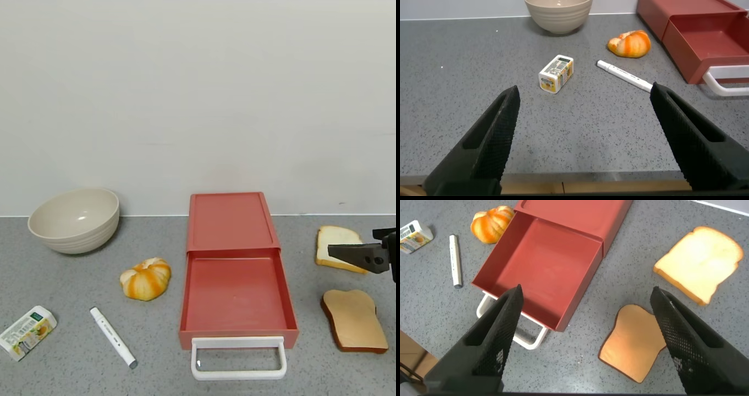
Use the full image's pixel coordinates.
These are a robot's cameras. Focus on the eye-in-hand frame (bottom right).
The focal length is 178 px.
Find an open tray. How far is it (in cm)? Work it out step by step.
Pixel: (540, 264)
Edge pixels: (503, 233), (591, 281)
Apparent span = √((591 − 503)² + (281 − 233)²) = 100 px
True span ≈ 20.5 cm
Depth = focal length × true span ÷ apparent span = 178 × 20.5 ÷ 100 = 36.5 cm
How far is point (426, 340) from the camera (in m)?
0.389
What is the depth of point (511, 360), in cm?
34.6
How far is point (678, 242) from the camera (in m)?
0.339
